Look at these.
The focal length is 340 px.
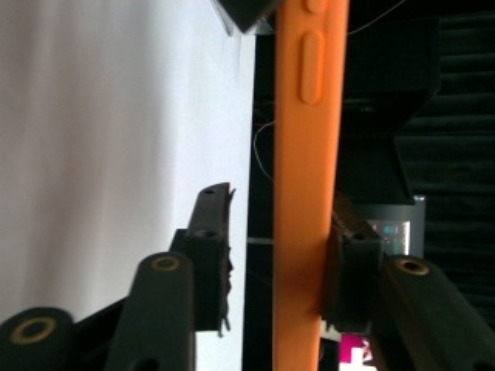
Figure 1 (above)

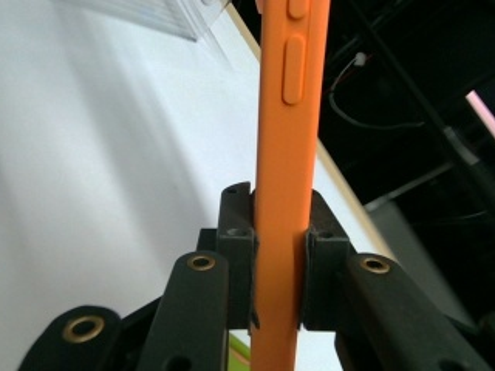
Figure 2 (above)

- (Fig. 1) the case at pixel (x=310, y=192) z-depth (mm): 78
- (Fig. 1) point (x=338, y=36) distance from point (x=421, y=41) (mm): 1392
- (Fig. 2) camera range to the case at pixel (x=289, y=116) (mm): 73
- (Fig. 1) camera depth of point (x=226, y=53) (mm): 345
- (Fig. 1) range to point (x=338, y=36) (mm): 69
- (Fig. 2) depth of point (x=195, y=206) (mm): 224
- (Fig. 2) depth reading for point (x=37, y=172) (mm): 155
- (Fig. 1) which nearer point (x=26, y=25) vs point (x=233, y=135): point (x=26, y=25)
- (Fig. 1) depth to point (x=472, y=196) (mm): 1791
